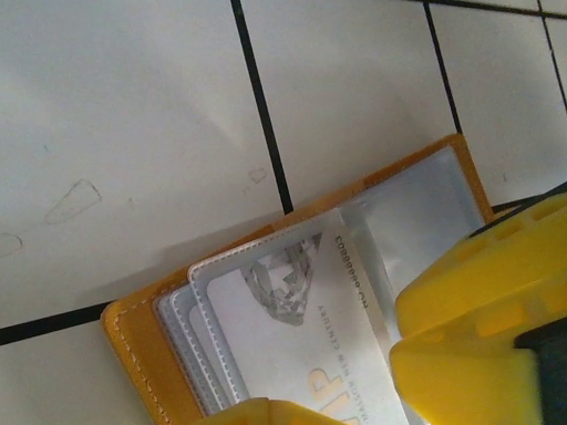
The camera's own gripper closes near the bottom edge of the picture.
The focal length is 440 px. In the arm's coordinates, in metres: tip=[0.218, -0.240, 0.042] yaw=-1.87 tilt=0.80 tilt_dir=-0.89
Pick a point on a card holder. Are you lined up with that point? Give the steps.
Card holder: at (145, 351)
Where the gripper would land, going straight down: (216, 405)
Error right in the image ≈ -0.018 m
Error up in the image ≈ 0.014 m
Image right, in the arm's axes = (cos(yaw), sin(yaw)) = (cos(-1.87), sin(-1.87)) = (-0.295, -0.956)
Image up, in the arm's axes = (-sin(yaw), cos(yaw)) = (0.956, -0.295)
Move = error right * image right + error up * image up = -0.018 * (-0.295, -0.956) + 0.014 * (0.956, -0.295) = (0.019, 0.013) m
Target = tip + move = (0.218, -0.240) + (0.019, 0.013) = (0.237, -0.227) m
Length of the move = sqrt(0.019^2 + 0.013^2) = 0.023 m
Lined up (within 0.02 m)? 0.023 >= 0.02, so no
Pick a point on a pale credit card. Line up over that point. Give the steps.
Pale credit card: at (298, 312)
Where the gripper would land, going straight down: (216, 405)
Error right in the image ≈ 0.025 m
Error up in the image ≈ 0.025 m
Image right, in the arm's axes = (cos(yaw), sin(yaw)) = (cos(-1.87), sin(-1.87)) = (-0.295, -0.956)
Image up, in the arm's axes = (-sin(yaw), cos(yaw)) = (0.956, -0.295)
Move = error right * image right + error up * image up = 0.025 * (-0.295, -0.956) + 0.025 * (0.956, -0.295) = (0.017, -0.031) m
Target = tip + move = (0.218, -0.240) + (0.017, -0.031) = (0.235, -0.271) m
Length of the move = sqrt(0.017^2 + (-0.031)^2) = 0.035 m
Lined up before moving (within 0.02 m)? 0.035 >= 0.02, so no
